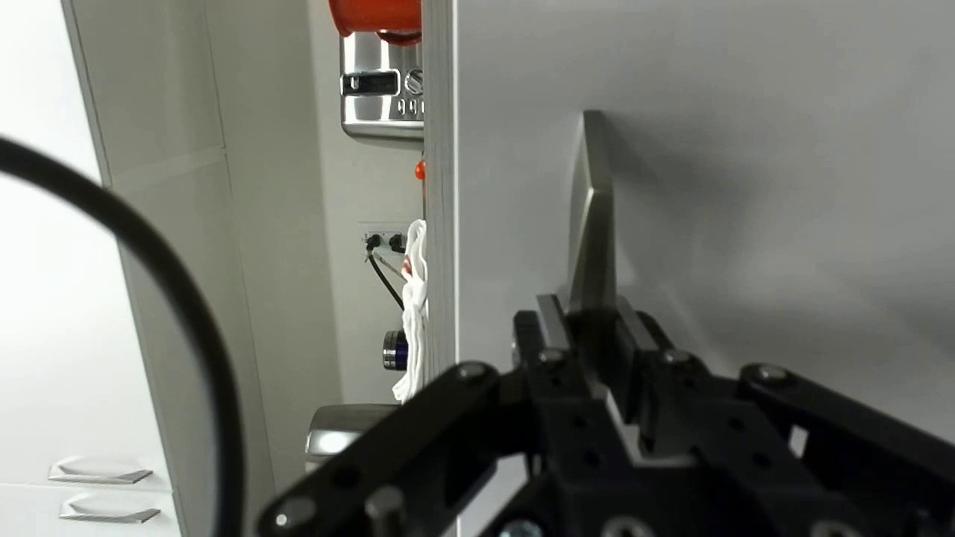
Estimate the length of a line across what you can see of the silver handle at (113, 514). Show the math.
Actual size ~ 15.4 cm
Opposite edges: (61, 510), (151, 517)
Apparent size = sqrt((151 - 61)**2 + (517 - 510)**2) = 90 px
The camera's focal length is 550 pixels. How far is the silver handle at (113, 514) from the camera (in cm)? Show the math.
Depth = focal length * actual size / apparent size = 550 * 15.4 / 90 = 94.1 cm
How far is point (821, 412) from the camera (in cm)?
10.8
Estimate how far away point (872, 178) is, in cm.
15.6
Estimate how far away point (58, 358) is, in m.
0.832
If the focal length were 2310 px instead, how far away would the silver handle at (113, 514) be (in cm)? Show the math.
Depth = focal length * actual size / apparent size = 2310 * 15.4 / 90 = 395.3 cm
